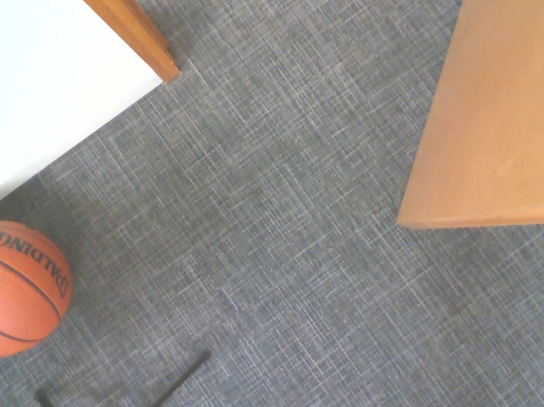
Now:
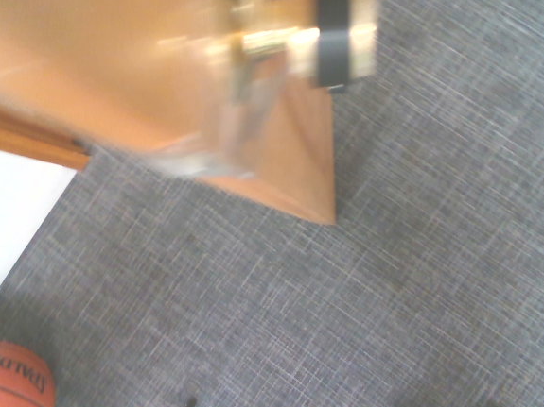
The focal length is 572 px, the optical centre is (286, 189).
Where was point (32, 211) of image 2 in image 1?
[107, 106]
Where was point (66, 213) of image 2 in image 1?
[136, 121]
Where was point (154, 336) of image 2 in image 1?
[188, 277]
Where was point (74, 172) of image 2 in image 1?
[160, 81]
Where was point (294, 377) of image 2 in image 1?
[318, 365]
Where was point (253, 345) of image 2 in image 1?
[286, 319]
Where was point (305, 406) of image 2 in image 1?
[318, 397]
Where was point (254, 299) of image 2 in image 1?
[303, 275]
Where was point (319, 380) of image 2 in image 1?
[342, 376]
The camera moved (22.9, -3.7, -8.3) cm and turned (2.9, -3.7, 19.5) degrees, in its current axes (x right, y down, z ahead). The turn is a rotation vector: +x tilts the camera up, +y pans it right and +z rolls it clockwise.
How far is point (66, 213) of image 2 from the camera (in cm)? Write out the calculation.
Same point in image 1: (136, 121)
Lens distortion: small
Without the rotation = (136, 121) rotated by (-2.9, 3.7, -19.5) degrees = (166, 197)
Disparity in x = 166 - 66 = 100 px
Pixels from centre = 166 - 286 = -120 px
Depth = (focal length * move right - pixels from centre * move ahead) / disparity = (572 * 22.9 - (-120) * (-8.3)) / 100 = (13098.8 - 996) / 100 = 12102.8 / 100 = 121.0 cm
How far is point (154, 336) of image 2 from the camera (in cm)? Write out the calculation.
Same point in image 1: (188, 277)
Lens distortion: small
Without the rotation = (188, 277) rotated by (-2.9, 3.7, -19.5) degrees = (264, 327)
Disparity in x = 264 - 154 = 110 px
Pixels from centre = 264 - 286 = -22 px
Depth = (focal length * move right - pixels from centre * move ahead) / disparity = (572 * 22.9 - (-22) * (-8.3)) / 110 = (13098.8 - 182.6) / 110 = 12916.2 / 110 = 117.4 cm
